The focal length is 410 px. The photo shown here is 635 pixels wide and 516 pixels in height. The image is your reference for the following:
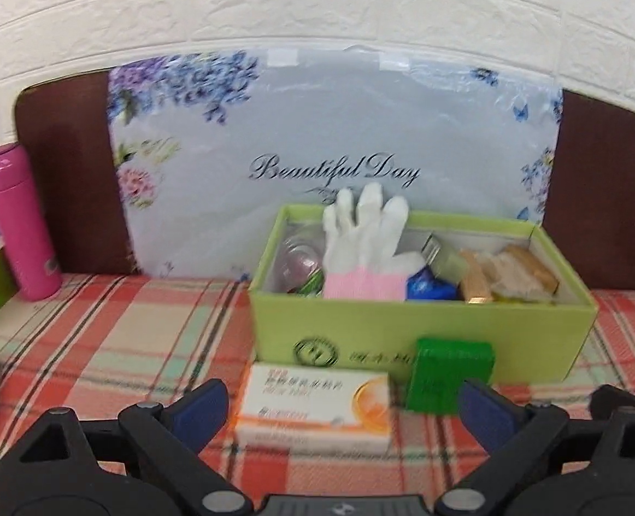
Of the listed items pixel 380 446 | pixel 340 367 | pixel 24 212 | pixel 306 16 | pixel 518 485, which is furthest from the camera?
pixel 24 212

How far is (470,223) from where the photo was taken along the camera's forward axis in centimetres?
40.5

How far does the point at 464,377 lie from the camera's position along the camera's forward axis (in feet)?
0.90

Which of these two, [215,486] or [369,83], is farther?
[369,83]

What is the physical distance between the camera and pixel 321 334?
29.8cm

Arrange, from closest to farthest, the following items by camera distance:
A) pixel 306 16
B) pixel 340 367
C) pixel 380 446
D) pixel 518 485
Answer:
1. pixel 518 485
2. pixel 380 446
3. pixel 340 367
4. pixel 306 16

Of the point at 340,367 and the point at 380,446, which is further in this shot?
the point at 340,367

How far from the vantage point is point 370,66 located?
356 millimetres

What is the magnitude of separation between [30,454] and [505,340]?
1.001 feet

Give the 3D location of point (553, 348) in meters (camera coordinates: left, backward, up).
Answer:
(-0.194, -0.288, -0.073)

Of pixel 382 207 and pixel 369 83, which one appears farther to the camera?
pixel 382 207

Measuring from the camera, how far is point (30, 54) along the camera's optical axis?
36.4 cm

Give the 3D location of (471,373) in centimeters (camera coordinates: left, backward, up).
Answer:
(-11.2, -27.4, -8.4)

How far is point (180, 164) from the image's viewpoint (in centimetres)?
40.6

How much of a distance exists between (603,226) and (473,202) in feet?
0.61

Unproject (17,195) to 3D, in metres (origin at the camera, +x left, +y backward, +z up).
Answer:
(0.346, -0.370, 0.077)

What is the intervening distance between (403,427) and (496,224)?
0.788ft

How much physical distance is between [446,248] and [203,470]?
0.999ft

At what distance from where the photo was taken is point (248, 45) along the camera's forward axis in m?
0.37

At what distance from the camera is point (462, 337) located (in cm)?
28.8

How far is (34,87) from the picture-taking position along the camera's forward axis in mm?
374

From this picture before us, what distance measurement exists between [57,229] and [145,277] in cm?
14.7

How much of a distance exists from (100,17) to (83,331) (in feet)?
1.13
